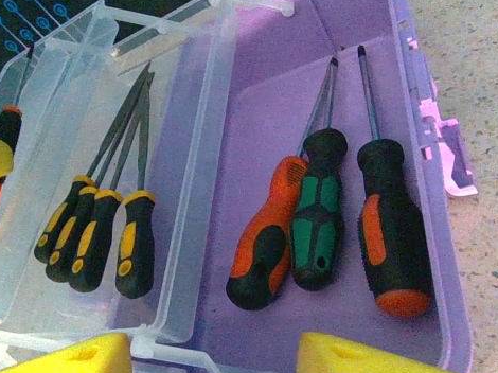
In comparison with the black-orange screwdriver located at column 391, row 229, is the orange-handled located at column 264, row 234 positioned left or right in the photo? left
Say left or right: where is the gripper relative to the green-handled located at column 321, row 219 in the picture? left
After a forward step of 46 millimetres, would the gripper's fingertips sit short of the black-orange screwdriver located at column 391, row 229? yes
